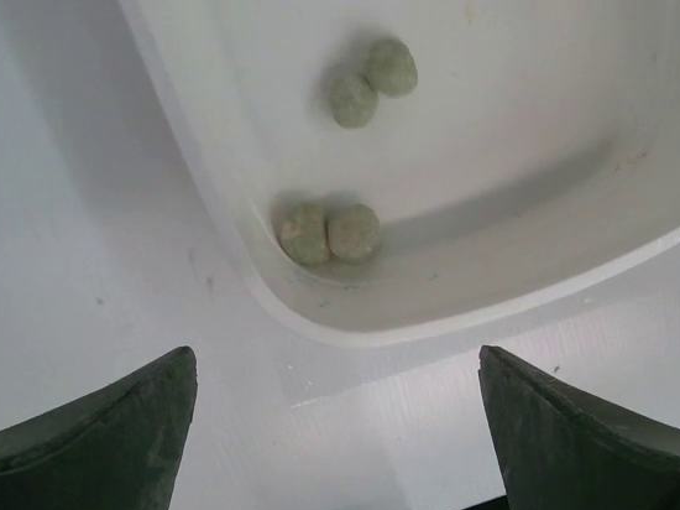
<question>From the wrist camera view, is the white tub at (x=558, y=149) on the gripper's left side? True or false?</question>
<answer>False</answer>
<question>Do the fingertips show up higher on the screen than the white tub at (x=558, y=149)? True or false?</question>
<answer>False</answer>
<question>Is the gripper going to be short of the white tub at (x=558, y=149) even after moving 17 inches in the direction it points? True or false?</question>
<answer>False</answer>
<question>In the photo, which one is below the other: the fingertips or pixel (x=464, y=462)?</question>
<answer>Pixel (x=464, y=462)</answer>
